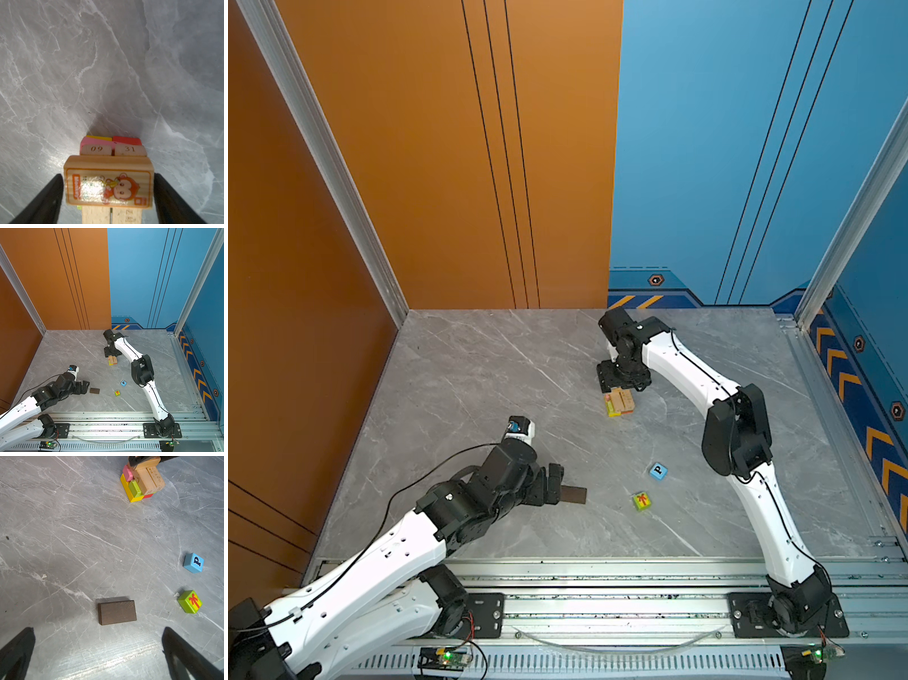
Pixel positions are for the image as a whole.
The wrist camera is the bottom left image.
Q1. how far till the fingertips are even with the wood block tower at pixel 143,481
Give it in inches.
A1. 9.1 in

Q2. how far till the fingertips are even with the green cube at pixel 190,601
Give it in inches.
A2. 4.7 in

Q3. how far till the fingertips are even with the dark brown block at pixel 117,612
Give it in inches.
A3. 3.6 in

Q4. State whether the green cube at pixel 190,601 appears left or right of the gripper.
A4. right

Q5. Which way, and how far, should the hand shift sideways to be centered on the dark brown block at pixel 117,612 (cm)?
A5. right by 3.1 cm

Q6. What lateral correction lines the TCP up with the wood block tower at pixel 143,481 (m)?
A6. right by 0.090 m

